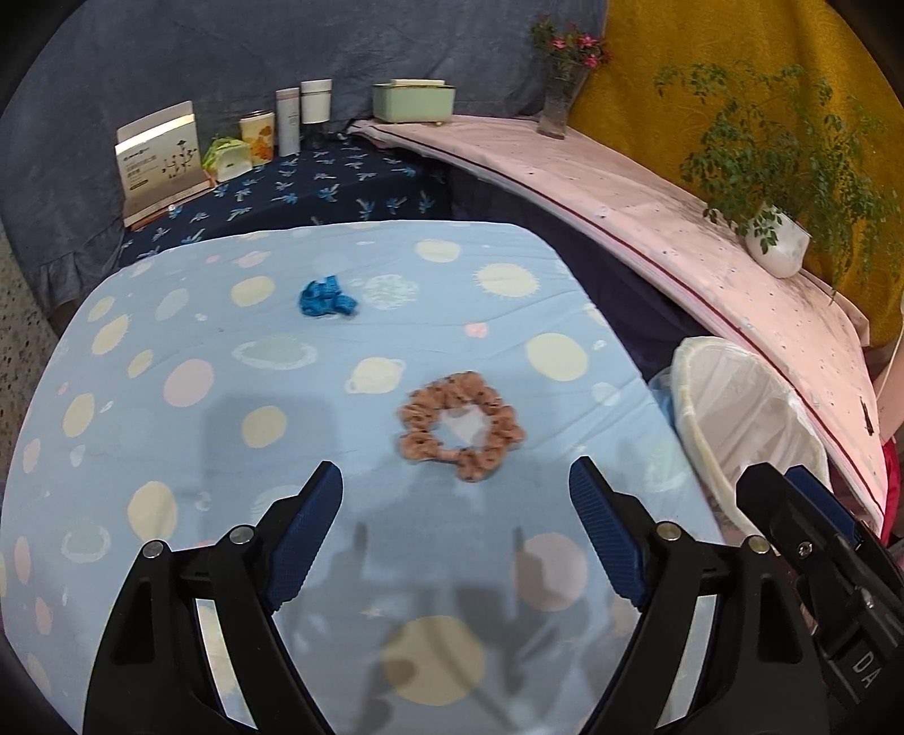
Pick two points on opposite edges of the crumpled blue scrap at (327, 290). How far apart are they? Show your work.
Real span ≈ 3.2 cm
Edges: (327, 276), (328, 315)
Apparent span = √((328 - 327)² + (315 - 276)²) = 39 px
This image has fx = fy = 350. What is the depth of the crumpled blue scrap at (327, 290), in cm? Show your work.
Distance = focal length · real span / apparent span = 350 · 3.2 / 39 = 28.7 cm
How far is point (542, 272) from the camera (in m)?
0.362
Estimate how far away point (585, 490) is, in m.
0.100
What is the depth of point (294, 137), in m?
0.684
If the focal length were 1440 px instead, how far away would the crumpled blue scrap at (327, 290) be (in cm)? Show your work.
Distance = focal length · real span / apparent span = 1440 · 3.2 / 39 = 118.2 cm
